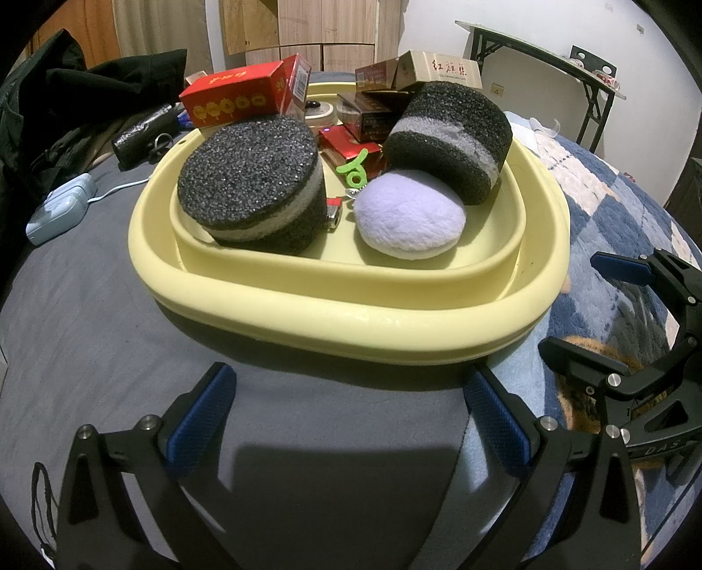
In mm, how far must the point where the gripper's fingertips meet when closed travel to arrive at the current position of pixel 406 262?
56

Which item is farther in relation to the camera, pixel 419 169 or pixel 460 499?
pixel 419 169

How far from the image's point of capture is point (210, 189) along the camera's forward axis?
0.322 ft

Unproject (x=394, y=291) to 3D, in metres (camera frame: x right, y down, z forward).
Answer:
(0.018, 0.001, 0.100)

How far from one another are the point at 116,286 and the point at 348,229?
0.499ft

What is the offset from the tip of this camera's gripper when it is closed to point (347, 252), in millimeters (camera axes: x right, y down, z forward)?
(1, -53, 7)

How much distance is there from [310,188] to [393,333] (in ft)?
0.229

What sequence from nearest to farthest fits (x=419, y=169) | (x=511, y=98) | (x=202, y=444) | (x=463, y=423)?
(x=202, y=444), (x=463, y=423), (x=419, y=169), (x=511, y=98)

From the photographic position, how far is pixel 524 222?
0.376 ft

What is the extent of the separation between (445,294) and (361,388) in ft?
0.162

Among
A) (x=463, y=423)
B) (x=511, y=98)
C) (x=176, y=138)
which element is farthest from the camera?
(x=511, y=98)

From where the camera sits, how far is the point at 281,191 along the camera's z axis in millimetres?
97

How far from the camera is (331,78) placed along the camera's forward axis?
34.0cm

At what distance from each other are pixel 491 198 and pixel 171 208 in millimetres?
196

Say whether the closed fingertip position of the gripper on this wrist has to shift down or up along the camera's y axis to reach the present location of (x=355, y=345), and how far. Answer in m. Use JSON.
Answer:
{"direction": "up", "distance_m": 0.018}

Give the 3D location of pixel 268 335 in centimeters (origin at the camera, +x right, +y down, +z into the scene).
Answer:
(-2.6, 1.5, 8.5)

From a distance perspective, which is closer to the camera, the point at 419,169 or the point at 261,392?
the point at 261,392

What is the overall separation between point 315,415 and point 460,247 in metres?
0.115

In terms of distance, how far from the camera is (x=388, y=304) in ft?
0.338

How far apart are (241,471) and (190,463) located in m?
0.026

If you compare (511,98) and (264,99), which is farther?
(511,98)

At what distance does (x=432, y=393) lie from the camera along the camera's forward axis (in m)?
0.101

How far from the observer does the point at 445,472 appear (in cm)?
8.3

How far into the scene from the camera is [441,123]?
0.354ft

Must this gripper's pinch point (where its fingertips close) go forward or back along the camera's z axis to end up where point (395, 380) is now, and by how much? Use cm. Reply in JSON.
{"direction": "back", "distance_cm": 2.6}

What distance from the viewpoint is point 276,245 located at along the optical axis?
4.54 inches

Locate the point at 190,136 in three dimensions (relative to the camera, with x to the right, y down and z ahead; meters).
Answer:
(-0.121, -0.119, 0.159)
